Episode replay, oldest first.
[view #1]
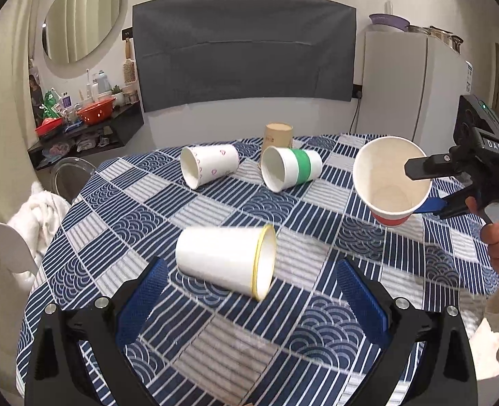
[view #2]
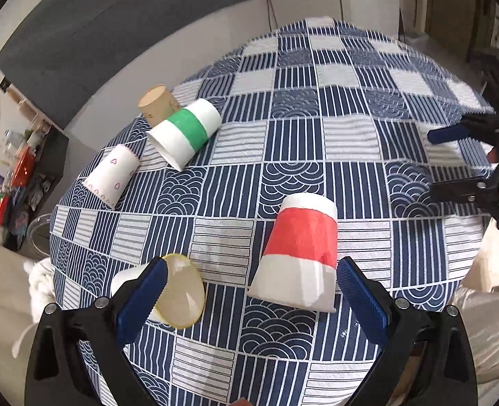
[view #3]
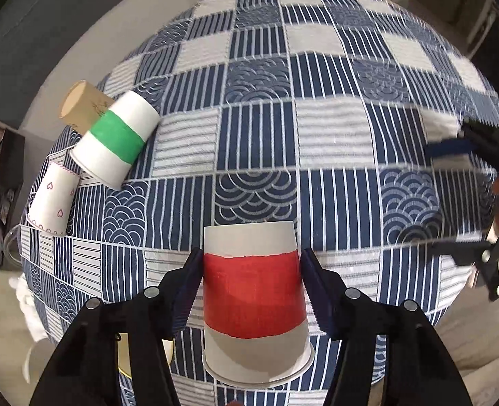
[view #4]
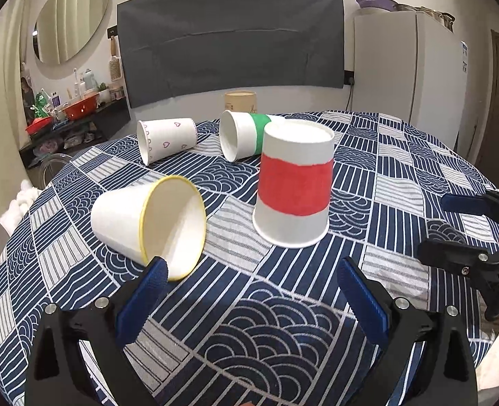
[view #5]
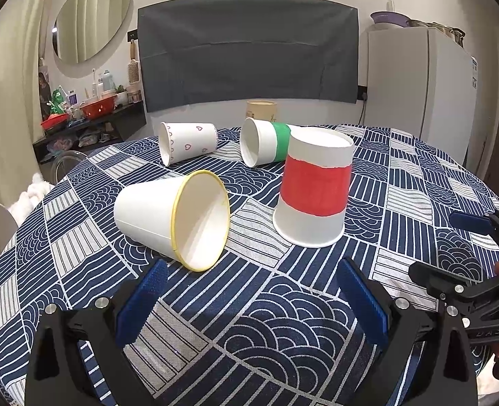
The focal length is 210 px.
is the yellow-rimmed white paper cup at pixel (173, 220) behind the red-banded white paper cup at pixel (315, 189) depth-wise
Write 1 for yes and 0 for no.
0
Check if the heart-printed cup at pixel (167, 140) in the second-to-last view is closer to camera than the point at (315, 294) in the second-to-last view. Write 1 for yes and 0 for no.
0
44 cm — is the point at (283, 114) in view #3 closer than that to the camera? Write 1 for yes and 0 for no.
1
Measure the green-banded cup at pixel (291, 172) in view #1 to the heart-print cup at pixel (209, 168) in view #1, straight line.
Around 13.2 cm
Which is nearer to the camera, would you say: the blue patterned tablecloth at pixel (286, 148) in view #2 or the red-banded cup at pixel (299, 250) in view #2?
The red-banded cup
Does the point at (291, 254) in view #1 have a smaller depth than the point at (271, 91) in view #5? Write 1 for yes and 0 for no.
1
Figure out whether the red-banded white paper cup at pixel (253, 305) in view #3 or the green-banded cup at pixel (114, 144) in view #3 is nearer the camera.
The red-banded white paper cup
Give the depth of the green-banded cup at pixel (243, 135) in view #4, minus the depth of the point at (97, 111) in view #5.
-36.5 cm
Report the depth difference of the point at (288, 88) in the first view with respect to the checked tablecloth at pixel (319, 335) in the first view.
Around 80.0 cm
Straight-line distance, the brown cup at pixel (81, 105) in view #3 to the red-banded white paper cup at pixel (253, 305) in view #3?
Around 24.3 cm
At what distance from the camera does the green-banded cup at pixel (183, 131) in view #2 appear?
Around 24.5 cm
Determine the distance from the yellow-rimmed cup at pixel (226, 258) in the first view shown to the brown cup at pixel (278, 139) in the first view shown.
Around 25.3 cm
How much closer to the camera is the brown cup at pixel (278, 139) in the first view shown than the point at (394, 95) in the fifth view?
39.1 cm
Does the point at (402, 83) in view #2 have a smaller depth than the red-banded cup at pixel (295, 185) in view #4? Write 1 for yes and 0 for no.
0
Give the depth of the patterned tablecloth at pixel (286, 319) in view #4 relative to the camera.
Around 12.5 cm
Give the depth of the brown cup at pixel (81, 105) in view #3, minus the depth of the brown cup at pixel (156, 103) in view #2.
-10.1 cm
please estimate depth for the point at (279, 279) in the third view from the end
Around 9.6 cm
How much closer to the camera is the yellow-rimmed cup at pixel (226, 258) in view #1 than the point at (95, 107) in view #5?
43.8 cm
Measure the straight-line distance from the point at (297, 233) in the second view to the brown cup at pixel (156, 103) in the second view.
Around 25.2 cm
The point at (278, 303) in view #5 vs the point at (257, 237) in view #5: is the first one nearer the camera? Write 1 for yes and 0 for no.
1
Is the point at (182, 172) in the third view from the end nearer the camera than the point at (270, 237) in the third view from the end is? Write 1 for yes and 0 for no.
0
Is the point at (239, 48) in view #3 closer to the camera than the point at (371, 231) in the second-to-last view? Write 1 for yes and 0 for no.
0
